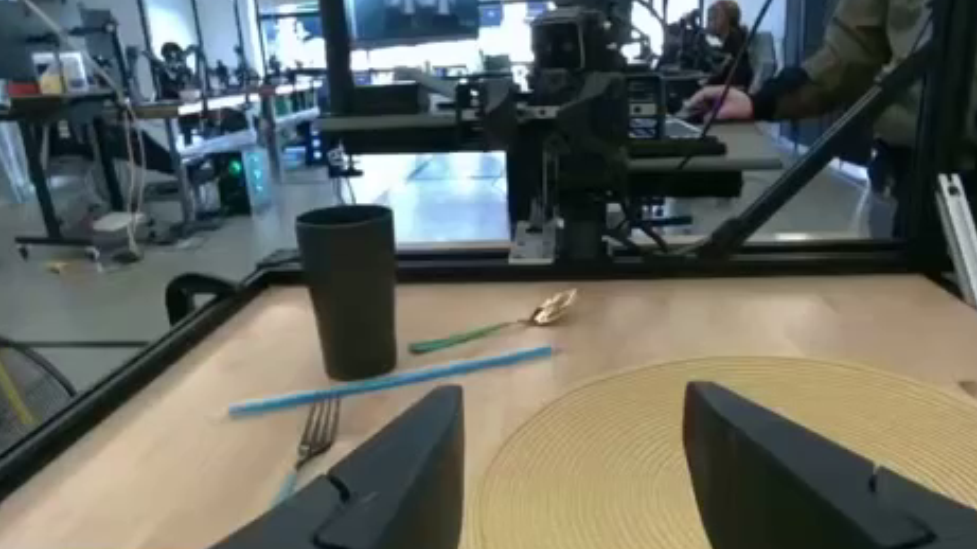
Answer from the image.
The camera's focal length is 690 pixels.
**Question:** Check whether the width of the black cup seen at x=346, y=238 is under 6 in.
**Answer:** yes

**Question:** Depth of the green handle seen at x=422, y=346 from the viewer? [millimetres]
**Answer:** That's 607 mm.

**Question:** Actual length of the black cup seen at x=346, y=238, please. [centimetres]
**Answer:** Roughly 14.0 cm.

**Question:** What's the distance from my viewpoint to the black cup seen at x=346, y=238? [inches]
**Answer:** Approximately 20.0 in.

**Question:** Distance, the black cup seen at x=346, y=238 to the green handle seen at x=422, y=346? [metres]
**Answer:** 0.139 m or so.

